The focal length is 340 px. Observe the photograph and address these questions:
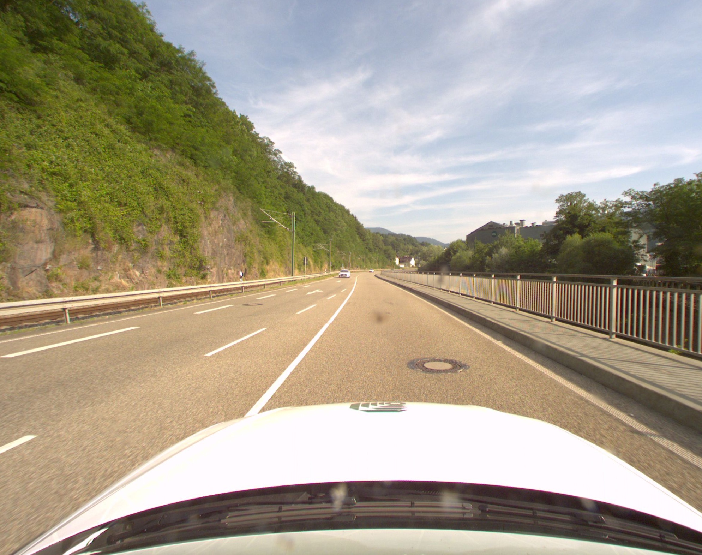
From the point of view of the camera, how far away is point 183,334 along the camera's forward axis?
8.25 m

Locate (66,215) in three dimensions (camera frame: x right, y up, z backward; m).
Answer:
(-14.14, 3.05, -18.12)

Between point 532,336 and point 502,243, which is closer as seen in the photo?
point 532,336

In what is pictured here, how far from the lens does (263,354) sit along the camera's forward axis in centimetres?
610

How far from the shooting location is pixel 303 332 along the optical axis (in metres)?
8.15

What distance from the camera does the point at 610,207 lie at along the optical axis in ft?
157

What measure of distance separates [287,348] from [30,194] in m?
17.2

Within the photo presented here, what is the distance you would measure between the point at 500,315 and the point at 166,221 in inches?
1017

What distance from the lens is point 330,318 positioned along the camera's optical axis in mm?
10226

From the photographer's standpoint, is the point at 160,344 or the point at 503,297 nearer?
the point at 160,344

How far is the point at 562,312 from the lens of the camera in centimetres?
791

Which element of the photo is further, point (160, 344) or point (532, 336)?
point (160, 344)

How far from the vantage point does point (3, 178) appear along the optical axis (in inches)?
627

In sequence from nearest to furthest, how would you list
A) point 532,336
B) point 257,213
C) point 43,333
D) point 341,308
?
point 532,336 → point 43,333 → point 341,308 → point 257,213

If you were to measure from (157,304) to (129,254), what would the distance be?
1029 centimetres

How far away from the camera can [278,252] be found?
61562mm

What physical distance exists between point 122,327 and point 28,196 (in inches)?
451

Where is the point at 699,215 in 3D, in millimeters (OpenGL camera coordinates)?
(36679, 6407, -33444)

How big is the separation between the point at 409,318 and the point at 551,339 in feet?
14.9

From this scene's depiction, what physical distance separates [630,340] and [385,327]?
16.0ft

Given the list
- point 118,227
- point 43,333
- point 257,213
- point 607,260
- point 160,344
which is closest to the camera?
point 160,344

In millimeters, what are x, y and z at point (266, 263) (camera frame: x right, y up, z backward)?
(-12448, 2123, -52168)

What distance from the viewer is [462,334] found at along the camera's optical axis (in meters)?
7.44
